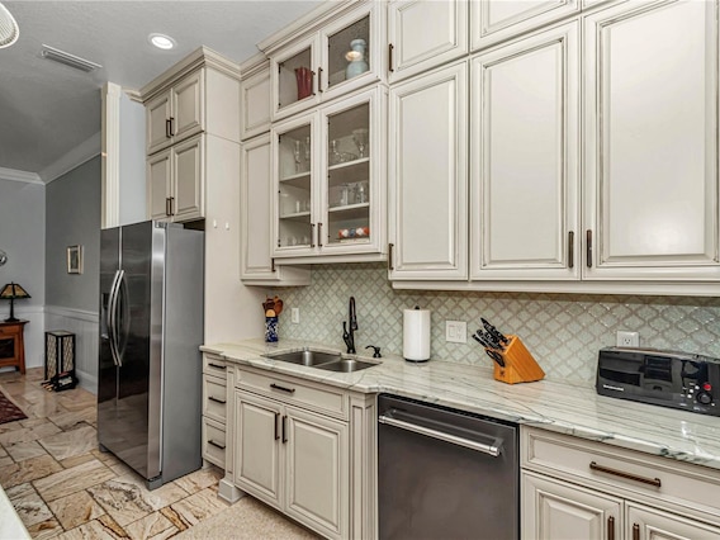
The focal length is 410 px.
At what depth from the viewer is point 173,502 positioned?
239 cm

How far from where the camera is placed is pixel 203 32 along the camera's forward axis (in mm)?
2553

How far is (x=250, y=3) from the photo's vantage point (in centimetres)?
228

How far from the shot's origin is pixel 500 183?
1764mm

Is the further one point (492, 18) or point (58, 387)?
point (58, 387)

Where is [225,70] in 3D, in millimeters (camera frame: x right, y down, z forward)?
(-966, -1428, 2897)

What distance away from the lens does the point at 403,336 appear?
7.56 feet

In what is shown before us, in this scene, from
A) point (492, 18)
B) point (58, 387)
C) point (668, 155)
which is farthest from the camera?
point (58, 387)

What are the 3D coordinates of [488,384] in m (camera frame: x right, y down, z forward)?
(0.56, 0.50, 1.79)

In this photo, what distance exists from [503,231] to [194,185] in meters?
2.15

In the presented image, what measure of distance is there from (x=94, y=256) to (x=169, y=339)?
2.92m

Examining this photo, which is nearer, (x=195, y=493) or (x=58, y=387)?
(x=195, y=493)

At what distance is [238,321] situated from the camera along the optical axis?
300 cm

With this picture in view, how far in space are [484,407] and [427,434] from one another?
0.88 feet

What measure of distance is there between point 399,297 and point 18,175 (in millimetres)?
6267

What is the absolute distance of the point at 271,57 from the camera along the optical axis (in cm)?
265

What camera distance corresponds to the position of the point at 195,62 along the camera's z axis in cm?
282

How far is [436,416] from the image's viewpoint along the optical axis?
163cm

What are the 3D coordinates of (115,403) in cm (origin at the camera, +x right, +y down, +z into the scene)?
(-170, 93, 282)

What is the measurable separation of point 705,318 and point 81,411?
4941 mm

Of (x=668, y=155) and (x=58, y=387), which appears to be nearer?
(x=668, y=155)

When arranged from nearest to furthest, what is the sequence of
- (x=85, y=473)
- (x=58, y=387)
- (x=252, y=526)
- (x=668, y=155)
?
(x=668, y=155), (x=252, y=526), (x=85, y=473), (x=58, y=387)

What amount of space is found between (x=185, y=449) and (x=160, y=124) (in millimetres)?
2436
